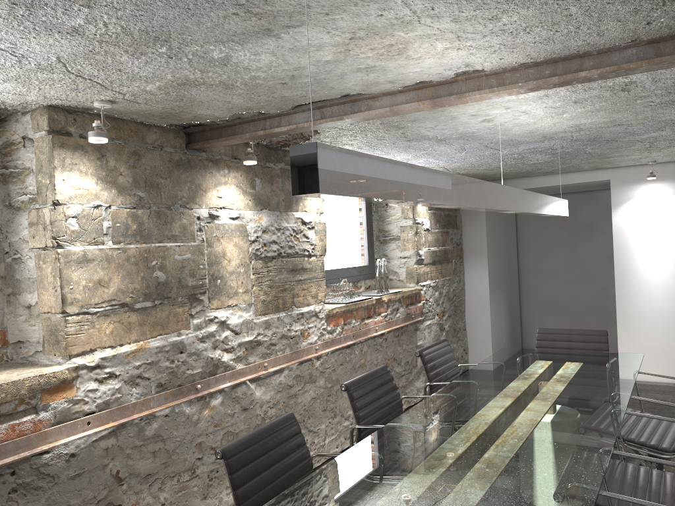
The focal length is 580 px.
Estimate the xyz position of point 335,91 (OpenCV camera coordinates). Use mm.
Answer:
(-7, -670, 2421)

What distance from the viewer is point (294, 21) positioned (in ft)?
5.43

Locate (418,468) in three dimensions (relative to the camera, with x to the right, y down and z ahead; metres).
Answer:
(0.29, 0.76, 2.07)

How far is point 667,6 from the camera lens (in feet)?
5.53

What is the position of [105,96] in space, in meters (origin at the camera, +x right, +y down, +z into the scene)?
(-0.92, -0.62, 2.32)

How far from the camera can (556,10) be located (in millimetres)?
1678

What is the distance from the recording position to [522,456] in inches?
83.6

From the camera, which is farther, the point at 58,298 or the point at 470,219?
the point at 470,219

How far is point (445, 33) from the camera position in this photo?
5.97ft

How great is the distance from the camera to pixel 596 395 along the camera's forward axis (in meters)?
2.87

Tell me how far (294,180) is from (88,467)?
6.04 ft

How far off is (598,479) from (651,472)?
3.03ft

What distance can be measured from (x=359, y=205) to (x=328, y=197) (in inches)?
159

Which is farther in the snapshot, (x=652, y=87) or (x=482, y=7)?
(x=652, y=87)

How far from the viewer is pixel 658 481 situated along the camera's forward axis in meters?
2.50

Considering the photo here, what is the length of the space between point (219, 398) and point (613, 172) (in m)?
4.66

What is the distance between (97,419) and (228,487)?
1.01m

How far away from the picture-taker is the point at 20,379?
2222mm

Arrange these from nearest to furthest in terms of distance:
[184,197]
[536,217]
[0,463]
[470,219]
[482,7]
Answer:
[482,7] → [0,463] → [184,197] → [470,219] → [536,217]

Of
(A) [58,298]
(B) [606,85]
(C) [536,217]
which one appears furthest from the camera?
(C) [536,217]

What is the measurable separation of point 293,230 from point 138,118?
136 centimetres

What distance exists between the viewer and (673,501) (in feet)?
7.63
